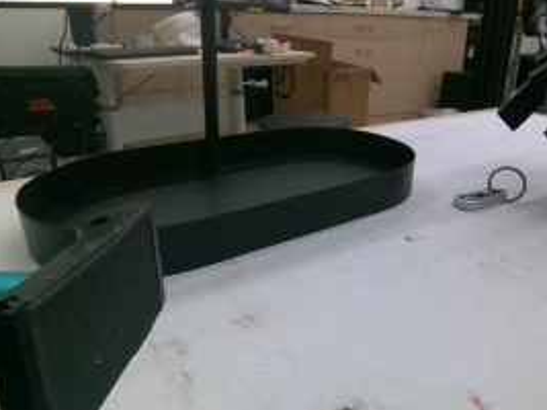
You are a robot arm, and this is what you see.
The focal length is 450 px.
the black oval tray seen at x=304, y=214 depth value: 28.9 centimeters
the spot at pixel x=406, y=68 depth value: 317.6 centimeters
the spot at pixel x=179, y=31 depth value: 176.1 centimeters
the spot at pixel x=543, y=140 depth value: 51.5 centimeters
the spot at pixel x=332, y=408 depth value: 16.7 centimeters
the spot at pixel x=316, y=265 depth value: 26.3 centimeters
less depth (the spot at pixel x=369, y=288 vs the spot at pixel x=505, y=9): the spot at pixel x=369, y=288
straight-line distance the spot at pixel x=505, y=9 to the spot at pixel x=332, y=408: 154.8 centimeters
